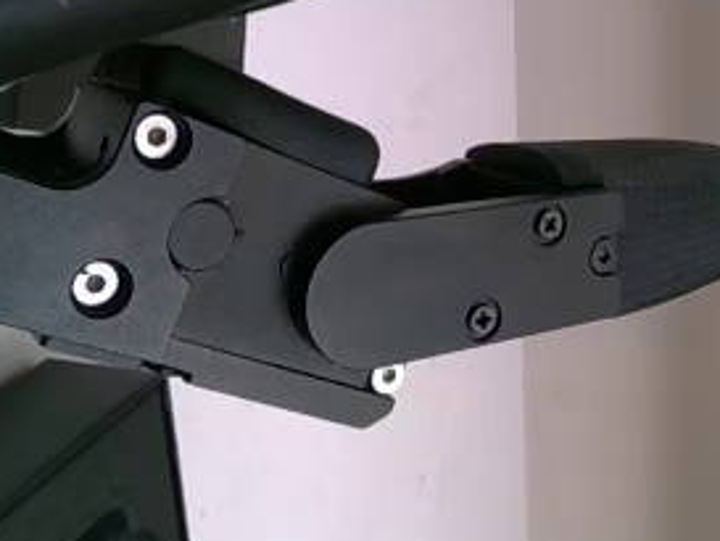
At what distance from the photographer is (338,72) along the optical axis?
0.398 meters

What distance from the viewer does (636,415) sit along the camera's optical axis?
0.727 m

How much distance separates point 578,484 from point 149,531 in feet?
1.829

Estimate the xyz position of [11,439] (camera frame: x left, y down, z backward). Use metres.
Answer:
(0.075, 0.036, -0.237)

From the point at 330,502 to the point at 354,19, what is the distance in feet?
0.617

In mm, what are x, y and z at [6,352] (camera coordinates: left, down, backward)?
(85, 19, -260)

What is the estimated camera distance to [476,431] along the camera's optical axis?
0.542 meters

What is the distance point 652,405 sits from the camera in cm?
72.0

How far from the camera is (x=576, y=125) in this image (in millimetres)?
680

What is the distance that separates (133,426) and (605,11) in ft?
1.631

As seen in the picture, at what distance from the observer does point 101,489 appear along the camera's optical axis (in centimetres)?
23.8

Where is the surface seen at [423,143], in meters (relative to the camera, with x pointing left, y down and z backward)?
(-0.030, -0.059, -0.474)

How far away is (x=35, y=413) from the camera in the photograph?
0.806 feet

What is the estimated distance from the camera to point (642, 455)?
73.6 centimetres

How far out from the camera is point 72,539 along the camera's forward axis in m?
0.232
